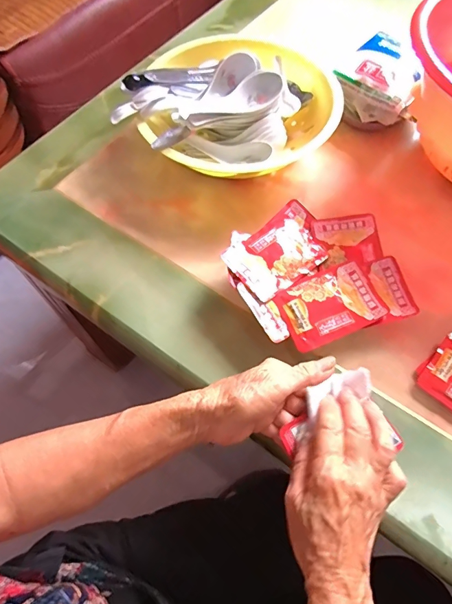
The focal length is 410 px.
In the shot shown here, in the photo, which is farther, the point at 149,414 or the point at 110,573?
the point at 110,573

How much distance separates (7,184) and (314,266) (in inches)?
16.18

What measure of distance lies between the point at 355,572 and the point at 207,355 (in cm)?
22.8

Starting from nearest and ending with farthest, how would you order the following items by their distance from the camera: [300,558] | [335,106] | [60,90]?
[300,558], [335,106], [60,90]

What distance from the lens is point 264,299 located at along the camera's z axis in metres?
0.406

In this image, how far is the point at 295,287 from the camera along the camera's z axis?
41.2cm

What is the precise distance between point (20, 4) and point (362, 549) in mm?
1153

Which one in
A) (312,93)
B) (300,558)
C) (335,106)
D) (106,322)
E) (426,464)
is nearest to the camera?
(300,558)

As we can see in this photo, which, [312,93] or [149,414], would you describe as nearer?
[149,414]

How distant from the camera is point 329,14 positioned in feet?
2.349

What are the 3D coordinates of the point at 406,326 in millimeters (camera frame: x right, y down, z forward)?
(190, 26, 429)

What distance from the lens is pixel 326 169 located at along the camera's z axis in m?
0.534

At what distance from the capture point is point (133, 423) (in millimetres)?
315

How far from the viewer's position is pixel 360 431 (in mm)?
330

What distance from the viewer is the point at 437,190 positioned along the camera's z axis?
1.698ft

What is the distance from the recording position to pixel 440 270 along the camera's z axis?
460mm

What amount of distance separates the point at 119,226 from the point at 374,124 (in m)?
0.361

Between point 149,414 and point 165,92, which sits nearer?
point 149,414

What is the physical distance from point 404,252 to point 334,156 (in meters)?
0.166

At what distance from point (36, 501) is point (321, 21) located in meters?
0.810

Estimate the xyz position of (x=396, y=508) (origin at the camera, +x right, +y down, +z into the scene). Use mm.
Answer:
(146, 177, 349)

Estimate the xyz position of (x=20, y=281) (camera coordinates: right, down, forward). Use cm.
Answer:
(-53.8, -5.3, 106.5)

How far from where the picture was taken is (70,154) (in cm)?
55.3
